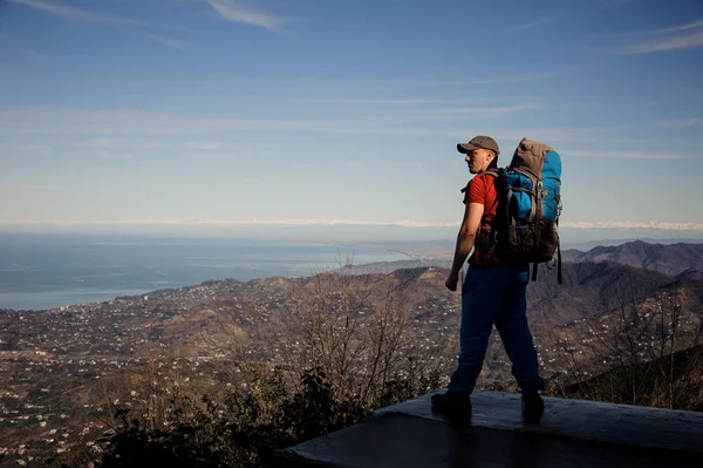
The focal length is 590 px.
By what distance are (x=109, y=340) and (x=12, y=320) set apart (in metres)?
20.7

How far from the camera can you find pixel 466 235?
349cm

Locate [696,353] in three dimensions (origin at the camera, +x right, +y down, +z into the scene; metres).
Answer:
(3.54, 1.22, 6.00)

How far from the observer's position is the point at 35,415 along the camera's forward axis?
2116 cm

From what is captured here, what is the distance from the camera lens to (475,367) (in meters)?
3.63

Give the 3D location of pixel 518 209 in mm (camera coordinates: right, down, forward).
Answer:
(1008, -149, 3533)

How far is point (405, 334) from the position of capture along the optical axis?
9430 millimetres

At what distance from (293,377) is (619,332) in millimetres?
3927

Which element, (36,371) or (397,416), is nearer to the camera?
(397,416)

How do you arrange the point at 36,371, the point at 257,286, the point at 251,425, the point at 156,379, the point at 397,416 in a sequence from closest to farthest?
the point at 397,416, the point at 251,425, the point at 156,379, the point at 36,371, the point at 257,286

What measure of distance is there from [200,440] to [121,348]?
44.6 m

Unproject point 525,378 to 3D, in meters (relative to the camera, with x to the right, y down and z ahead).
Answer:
(1.09, 0.91, 3.68)

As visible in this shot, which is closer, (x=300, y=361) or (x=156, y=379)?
(x=156, y=379)

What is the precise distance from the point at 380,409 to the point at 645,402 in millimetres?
3559

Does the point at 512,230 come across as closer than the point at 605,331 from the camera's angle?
Yes

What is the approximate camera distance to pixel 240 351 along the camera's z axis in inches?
338

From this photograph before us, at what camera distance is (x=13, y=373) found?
34844 millimetres

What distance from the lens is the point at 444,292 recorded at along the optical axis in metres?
46.6

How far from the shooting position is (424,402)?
385cm

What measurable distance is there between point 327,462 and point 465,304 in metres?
1.49

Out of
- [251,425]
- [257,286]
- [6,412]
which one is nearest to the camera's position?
[251,425]

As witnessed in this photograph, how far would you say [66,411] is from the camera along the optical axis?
20.2 meters

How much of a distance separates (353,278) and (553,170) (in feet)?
21.2
